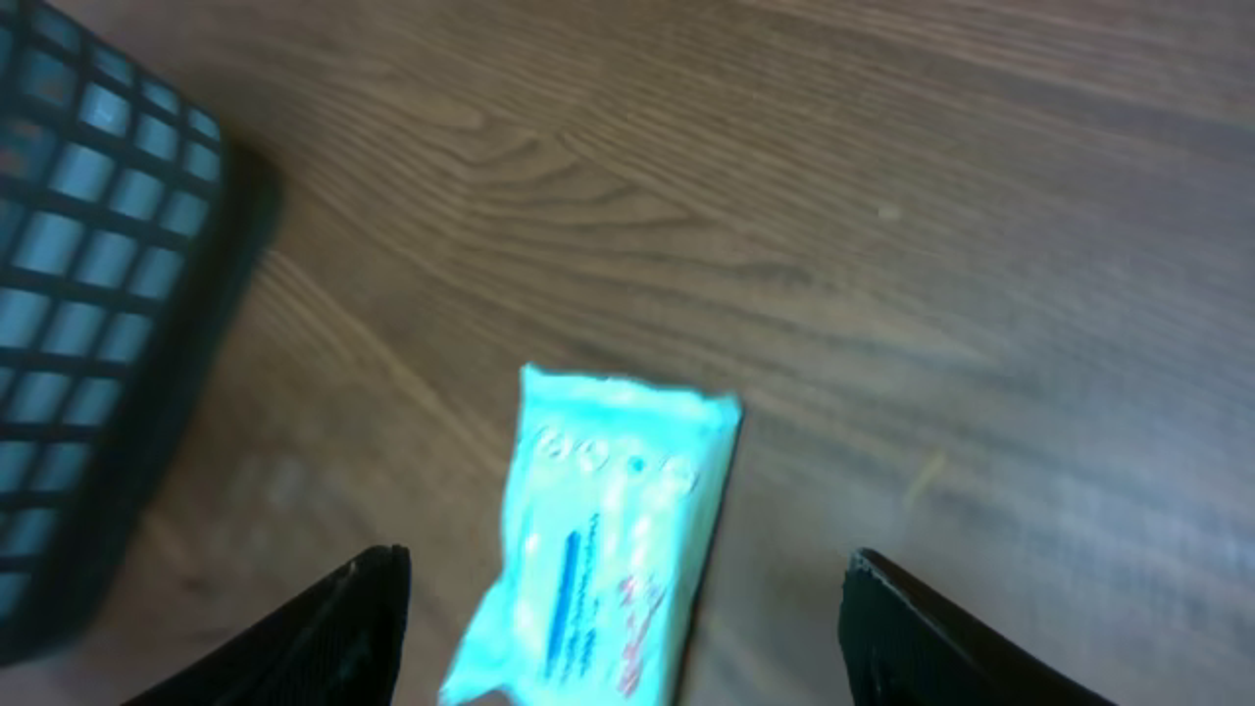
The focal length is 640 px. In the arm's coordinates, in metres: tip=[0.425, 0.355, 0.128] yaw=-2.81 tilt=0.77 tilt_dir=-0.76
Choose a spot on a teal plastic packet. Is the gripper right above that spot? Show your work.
Teal plastic packet: pixel (573, 640)
Going straight down, the gripper lands at: (784, 541)
Offset right in the picture ~ -0.069 m
Offset up in the picture ~ -0.033 m
Picture right, in the arm's axes = (cos(yaw), sin(yaw)) = (cos(-2.81), sin(-2.81)) = (-0.946, -0.326)
Picture up, in the arm's axes = (-sin(yaw), cos(yaw)) = (0.326, -0.946)
Move = offset right * picture right + offset up * picture up = -0.069 * (-0.946, -0.326) + (-0.033) * (0.326, -0.946) = (0.055, 0.054) m
Goal = tip + move = (0.425, 0.355) + (0.055, 0.054) = (0.480, 0.409) m
Distance to move = sqrt(0.055**2 + 0.054**2) = 0.077 m
Lined up (within 0.02 m)? 0.077 >= 0.02, so no
